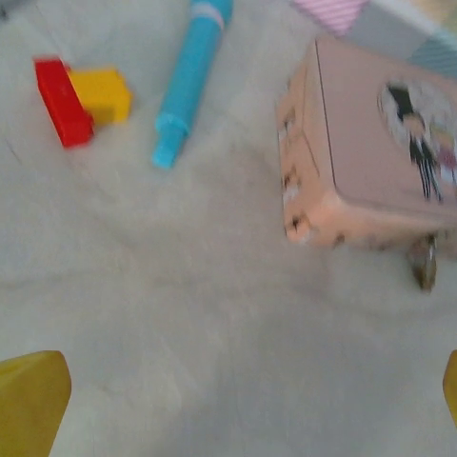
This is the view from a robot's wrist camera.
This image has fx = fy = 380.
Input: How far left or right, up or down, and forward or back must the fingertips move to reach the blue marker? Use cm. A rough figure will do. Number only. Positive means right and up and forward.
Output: [-6, 5, 29]
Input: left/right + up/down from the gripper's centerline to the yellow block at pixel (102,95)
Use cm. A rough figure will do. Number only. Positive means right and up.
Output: [-12, 4]
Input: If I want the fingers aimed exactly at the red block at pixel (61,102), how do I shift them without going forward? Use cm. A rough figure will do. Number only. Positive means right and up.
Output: [-14, 4]
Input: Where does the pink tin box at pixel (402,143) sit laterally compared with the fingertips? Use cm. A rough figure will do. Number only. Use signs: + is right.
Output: 13
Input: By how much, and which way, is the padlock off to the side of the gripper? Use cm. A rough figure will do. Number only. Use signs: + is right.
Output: 17
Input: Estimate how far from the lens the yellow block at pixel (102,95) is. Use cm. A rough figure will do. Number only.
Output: 29
